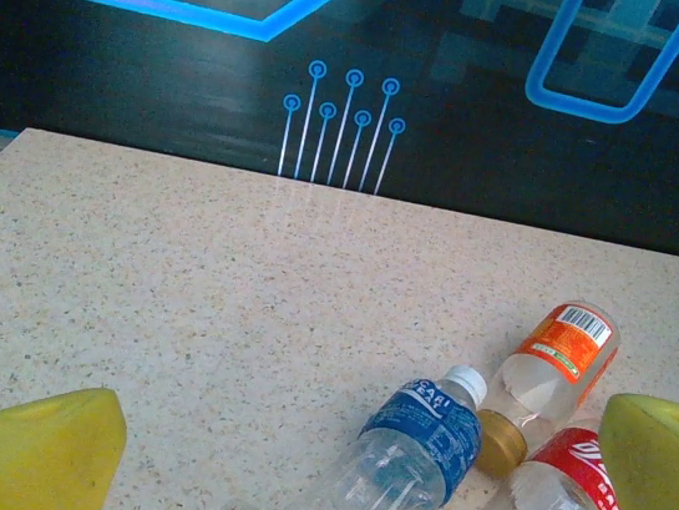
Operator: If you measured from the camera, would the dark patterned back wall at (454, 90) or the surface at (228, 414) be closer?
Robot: Closer: the surface at (228, 414)
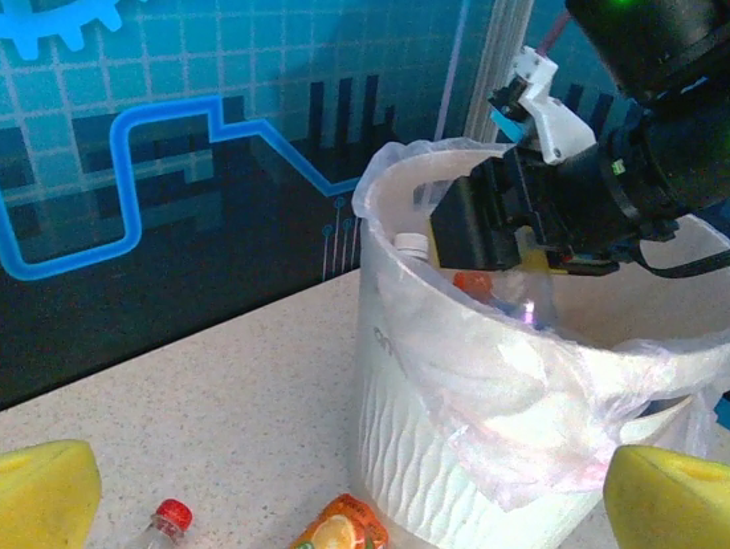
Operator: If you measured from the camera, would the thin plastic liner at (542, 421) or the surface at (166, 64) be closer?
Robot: Closer: the thin plastic liner at (542, 421)
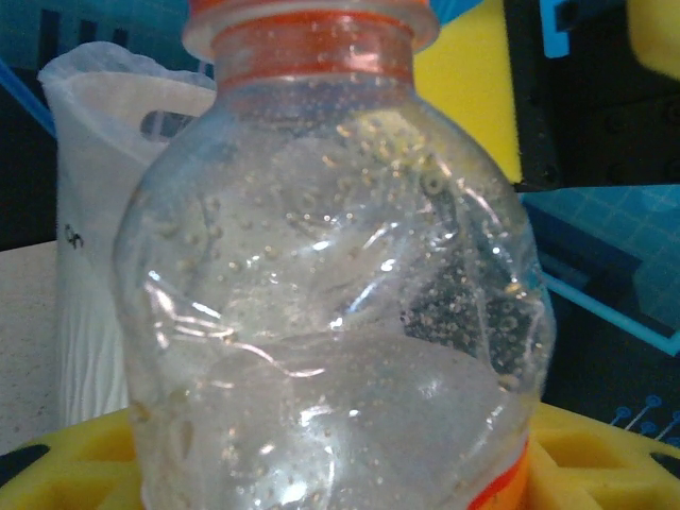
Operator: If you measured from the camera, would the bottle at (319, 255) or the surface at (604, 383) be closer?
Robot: Closer: the bottle at (319, 255)
